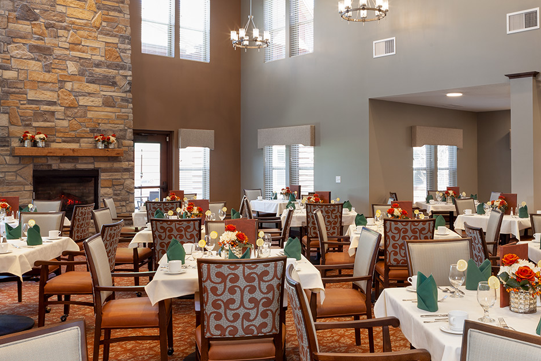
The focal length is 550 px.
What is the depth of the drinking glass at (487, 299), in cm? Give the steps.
Opposite edges: (487, 281), (484, 322)
True size ≈ 18.8 cm
Apparent size = sqrt((487 - 484)^2 + (322 - 281)^2) = 41 px
Distance from the camera = focal length * true size / apparent size = 550 * 18.8 / 41 = 252.2 cm
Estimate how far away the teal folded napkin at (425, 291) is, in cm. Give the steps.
Opposite edges: (430, 274), (431, 311)
True size ≈ 19.6 cm
Apparent size = sqrt((431 - 430)^2 + (311 - 274)^2) = 37 px
Distance from the camera = focal length * true size / apparent size = 550 * 19.6 / 37 = 291.4 cm
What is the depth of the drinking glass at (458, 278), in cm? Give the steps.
Opposite edges: (456, 263), (455, 297)
True size ≈ 18.1 cm
Apparent size = sqrt((456 - 455)^2 + (297 - 263)^2) = 34 px
Distance from the camera = focal length * true size / apparent size = 550 * 18.1 / 34 = 292.8 cm
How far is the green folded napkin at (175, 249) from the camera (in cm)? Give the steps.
Opposite edges: (175, 238), (175, 260)
True size ≈ 16.1 cm
Apparent size = 260 - 238 = 22 px
Distance from the camera = focal length * true size / apparent size = 550 * 16.1 / 22 = 402.5 cm
